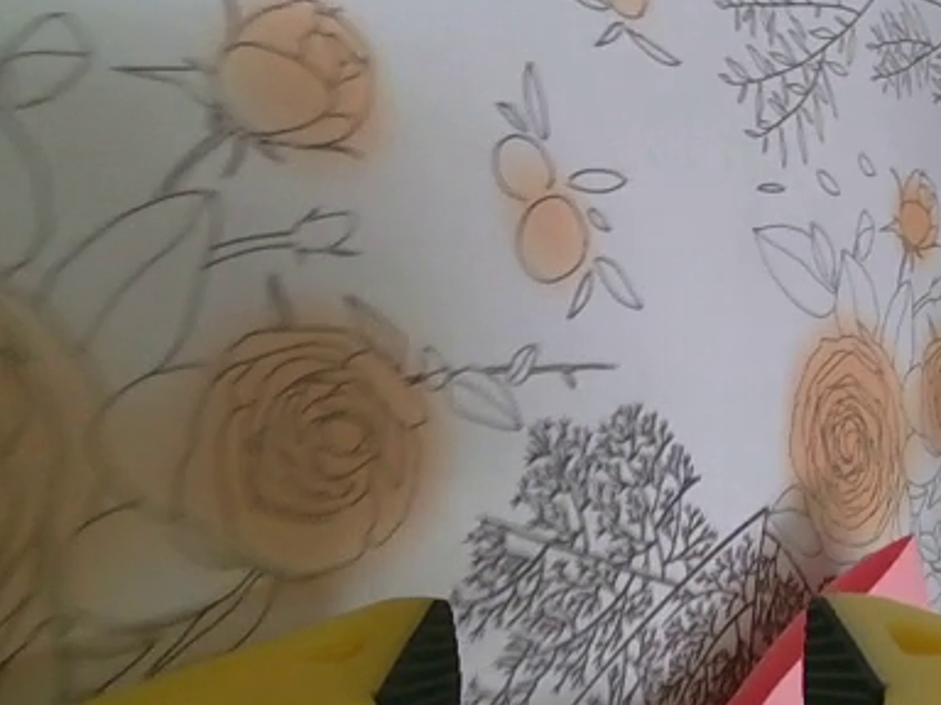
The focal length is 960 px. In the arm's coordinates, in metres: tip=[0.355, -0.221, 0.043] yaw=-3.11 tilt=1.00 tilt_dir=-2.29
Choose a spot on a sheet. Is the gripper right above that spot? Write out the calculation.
Sheet: pixel (581, 165)
Spot straight below the gripper: (470, 616)
Offset right in the image ≈ 0.016 m
Offset up in the image ≈ 0.059 m
Image right, in the arm's axes = (cos(yaw), sin(yaw)) = (cos(-3.11), sin(-3.11)) = (-1.000, -0.032)
Image up, in the arm's axes = (-sin(yaw), cos(yaw)) = (0.032, -1.000)
Move = offset right * image right + offset up * image up = 0.016 * (-1.000, -0.032) + 0.059 * (0.032, -1.000) = (-0.014, -0.060) m
Goal = tip + move = (0.355, -0.221) + (-0.014, -0.060) = (0.341, -0.281) m
Distance to move = sqrt((-0.014)^2 + (-0.060)^2) = 0.062 m
Lined up (within 0.02 m)? 0.062 >= 0.02, so no
